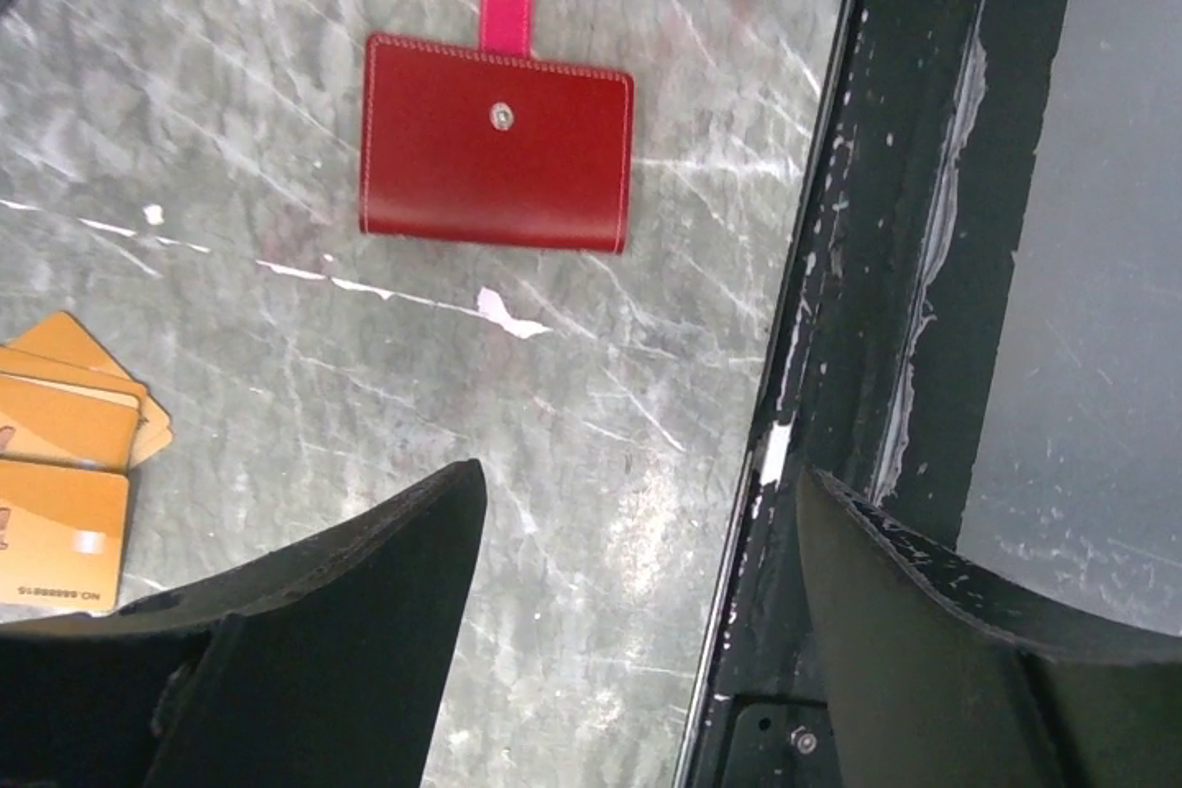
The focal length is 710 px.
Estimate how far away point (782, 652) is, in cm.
35.1
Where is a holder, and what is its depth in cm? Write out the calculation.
Location: (496, 143)
Edge pixels: (361, 117), (632, 130)
Size in pixels = √((632 − 361)² + (130 − 117)²) = 271 px
Actual size ≈ 10.5 cm
Depth = focal length × actual size / size in pixels = 710 × 10.5 / 271 = 27.5 cm
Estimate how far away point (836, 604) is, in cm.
11.4
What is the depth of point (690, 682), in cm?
33.7
